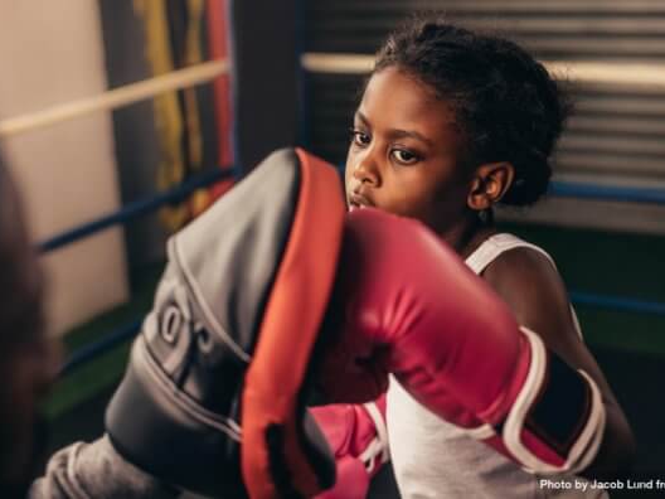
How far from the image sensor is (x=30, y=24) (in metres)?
2.50

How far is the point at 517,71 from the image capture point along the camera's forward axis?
3.64 ft

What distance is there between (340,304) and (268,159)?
0.39ft

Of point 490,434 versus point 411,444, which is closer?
point 490,434

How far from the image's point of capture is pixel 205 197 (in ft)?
11.2

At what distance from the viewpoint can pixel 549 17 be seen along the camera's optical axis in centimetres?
356

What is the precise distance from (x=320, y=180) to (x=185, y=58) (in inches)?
108

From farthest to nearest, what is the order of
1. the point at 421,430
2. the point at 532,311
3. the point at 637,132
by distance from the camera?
1. the point at 637,132
2. the point at 421,430
3. the point at 532,311

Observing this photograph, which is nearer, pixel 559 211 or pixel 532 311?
pixel 532 311

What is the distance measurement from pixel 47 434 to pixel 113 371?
1928 mm

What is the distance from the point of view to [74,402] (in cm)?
226

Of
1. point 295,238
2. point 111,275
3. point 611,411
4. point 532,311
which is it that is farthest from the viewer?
point 111,275

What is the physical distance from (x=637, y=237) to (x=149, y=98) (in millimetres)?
1935

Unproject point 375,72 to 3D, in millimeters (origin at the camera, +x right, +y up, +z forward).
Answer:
(55, 222, 1123)

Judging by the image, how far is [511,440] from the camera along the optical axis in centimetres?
64

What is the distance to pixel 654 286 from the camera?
113 inches

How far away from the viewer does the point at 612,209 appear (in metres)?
3.57

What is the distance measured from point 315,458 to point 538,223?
10.3 ft

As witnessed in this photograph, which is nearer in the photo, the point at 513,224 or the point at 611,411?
the point at 611,411

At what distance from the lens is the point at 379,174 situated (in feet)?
3.50

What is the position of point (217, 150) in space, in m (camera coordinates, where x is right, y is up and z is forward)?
(-0.44, 0.38, 3.45)

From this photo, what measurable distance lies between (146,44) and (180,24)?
0.59ft

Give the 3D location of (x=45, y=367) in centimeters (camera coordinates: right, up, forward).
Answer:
(-15, -6, 46)
